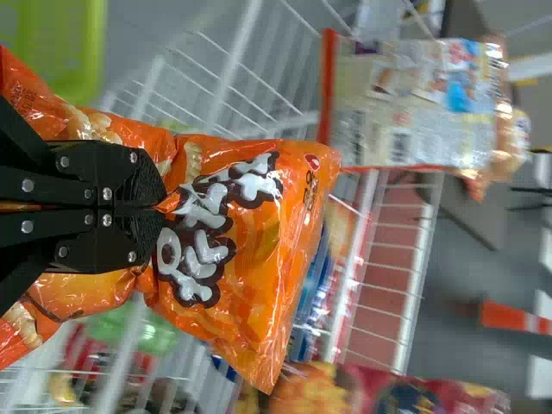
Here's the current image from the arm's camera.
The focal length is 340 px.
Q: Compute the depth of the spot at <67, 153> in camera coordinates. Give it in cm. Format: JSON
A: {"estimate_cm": 11.6}
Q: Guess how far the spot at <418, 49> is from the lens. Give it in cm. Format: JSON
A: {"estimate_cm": 36.4}
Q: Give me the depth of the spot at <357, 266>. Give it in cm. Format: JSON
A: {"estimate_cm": 44.6}
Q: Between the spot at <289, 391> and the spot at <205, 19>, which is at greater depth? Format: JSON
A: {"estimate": "spot at <205, 19>"}
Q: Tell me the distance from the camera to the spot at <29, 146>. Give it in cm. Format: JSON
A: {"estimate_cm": 10.4}
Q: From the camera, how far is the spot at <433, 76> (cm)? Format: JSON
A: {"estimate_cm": 36.2}
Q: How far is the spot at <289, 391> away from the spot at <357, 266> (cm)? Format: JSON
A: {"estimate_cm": 19.3}
